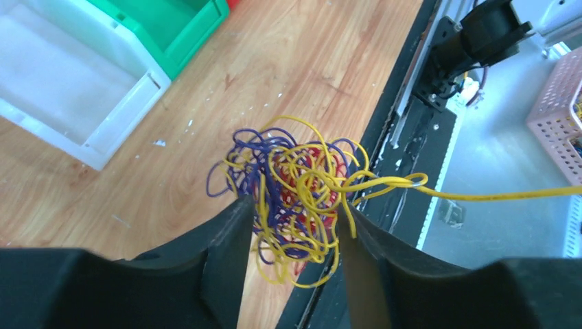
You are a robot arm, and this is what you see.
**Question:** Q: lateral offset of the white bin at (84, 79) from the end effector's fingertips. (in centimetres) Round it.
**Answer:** left: 23 cm

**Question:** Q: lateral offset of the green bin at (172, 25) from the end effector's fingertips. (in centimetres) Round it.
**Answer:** left: 16 cm

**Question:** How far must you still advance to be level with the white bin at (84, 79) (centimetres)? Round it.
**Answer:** 19 cm

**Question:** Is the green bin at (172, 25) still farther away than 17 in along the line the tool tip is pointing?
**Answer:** no

